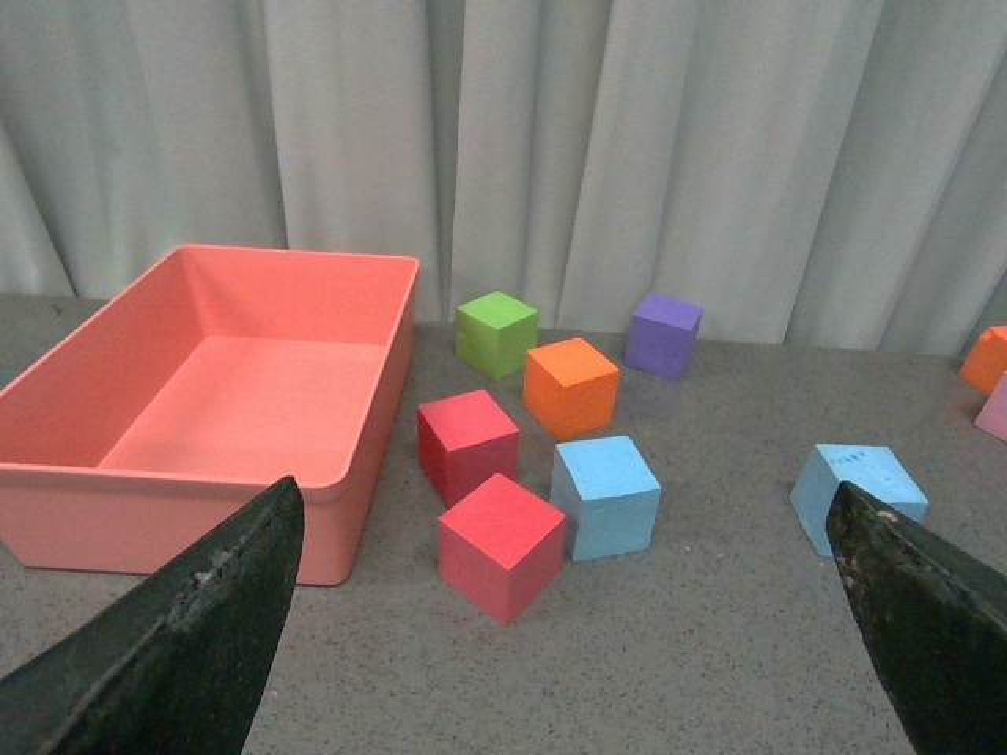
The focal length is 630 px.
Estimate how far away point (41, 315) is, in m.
0.702
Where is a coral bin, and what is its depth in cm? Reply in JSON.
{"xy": [243, 368], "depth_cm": 62.3}
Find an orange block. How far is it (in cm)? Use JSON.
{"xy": [571, 384], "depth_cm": 53.2}
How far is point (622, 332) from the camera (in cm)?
73.0
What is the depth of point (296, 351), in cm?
65.5
